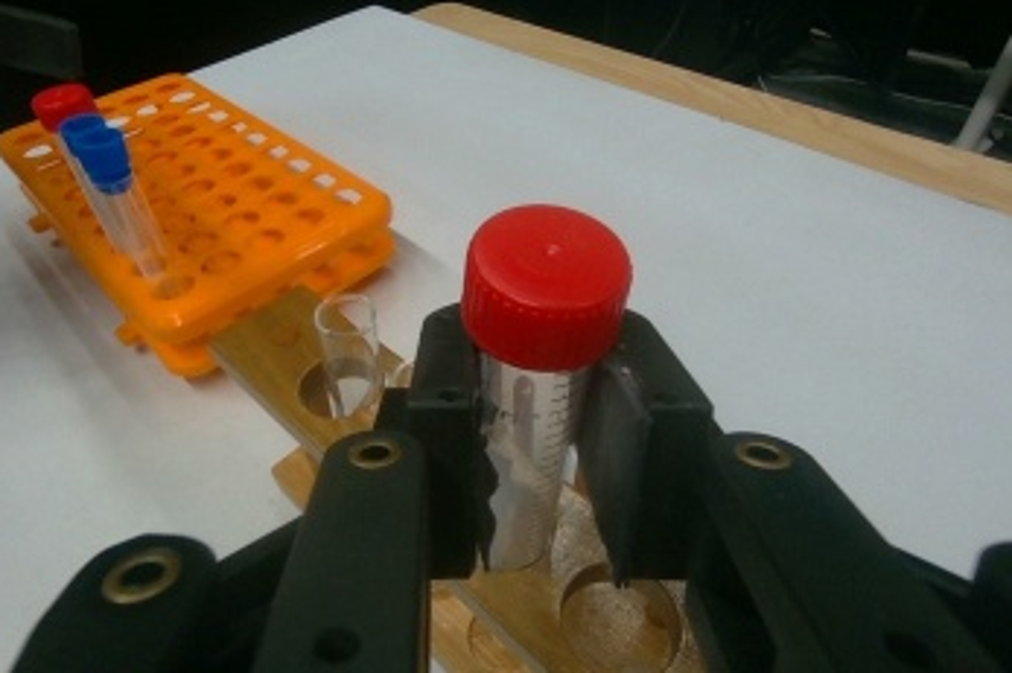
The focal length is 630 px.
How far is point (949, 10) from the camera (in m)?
1.717
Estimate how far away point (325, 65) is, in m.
0.545
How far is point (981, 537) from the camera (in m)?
0.214
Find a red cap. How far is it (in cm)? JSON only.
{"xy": [549, 269], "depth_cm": 6.7}
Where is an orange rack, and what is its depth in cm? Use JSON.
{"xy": [269, 217], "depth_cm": 30.1}
